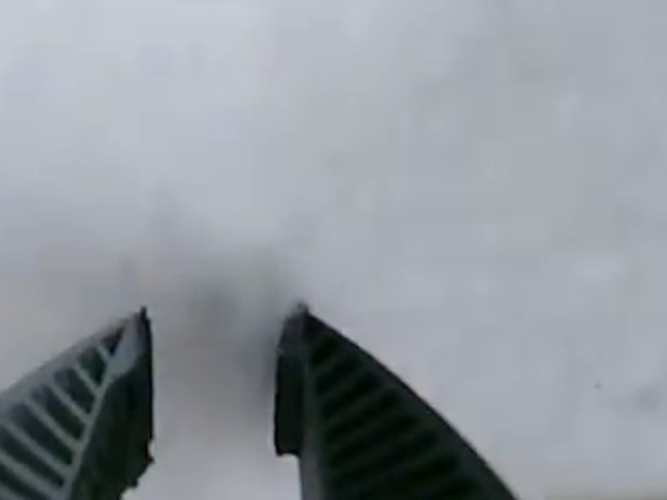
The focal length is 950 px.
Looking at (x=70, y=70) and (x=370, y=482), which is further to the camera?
(x=70, y=70)

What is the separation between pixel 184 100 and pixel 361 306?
0.04 metres

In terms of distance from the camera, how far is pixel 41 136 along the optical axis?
143mm

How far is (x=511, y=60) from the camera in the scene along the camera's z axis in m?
0.14

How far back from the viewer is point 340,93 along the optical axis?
0.14 meters

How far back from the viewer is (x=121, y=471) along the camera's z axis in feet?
0.38

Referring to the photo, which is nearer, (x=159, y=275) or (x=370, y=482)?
(x=370, y=482)

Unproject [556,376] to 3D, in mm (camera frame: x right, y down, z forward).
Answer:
(33, 19, 153)

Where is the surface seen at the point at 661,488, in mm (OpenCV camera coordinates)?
(49, 36, 157)

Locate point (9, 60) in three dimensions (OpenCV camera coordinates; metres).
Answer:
(-0.049, -0.029, 0.140)

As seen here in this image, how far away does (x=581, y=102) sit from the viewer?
0.468 feet

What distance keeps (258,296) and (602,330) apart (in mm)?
52

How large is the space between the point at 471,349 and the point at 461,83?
41 mm

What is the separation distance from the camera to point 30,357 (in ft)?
0.50

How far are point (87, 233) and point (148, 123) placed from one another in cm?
2.0

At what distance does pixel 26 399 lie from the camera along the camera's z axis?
110 mm

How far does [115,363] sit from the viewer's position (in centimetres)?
12.0

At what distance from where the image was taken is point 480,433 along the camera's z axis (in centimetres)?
15.6

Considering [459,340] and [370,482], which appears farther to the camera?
[459,340]
